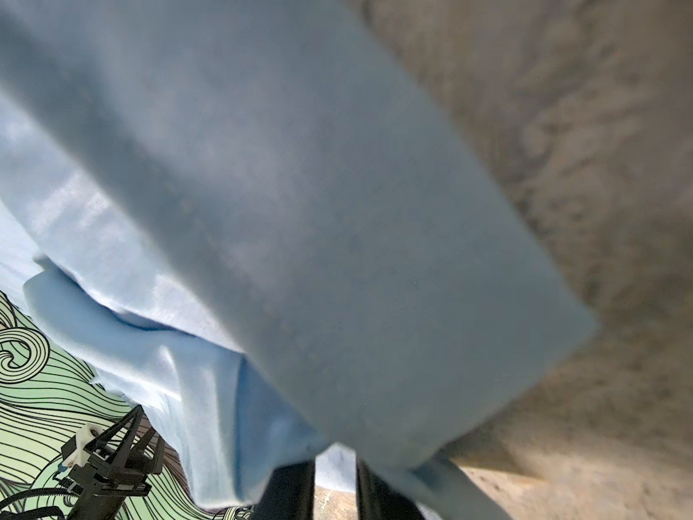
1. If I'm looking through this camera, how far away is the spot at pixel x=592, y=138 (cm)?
Close to 3.2 cm.
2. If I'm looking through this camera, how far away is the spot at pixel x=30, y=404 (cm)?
Close to 58.6 cm.
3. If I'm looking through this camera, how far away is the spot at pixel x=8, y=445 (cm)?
Close to 55.4 cm.
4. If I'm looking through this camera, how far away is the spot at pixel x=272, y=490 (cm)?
Close to 6.5 cm.
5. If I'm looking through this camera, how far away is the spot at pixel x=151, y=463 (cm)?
Close to 45.8 cm.
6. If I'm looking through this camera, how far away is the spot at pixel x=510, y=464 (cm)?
Close to 7.6 cm.
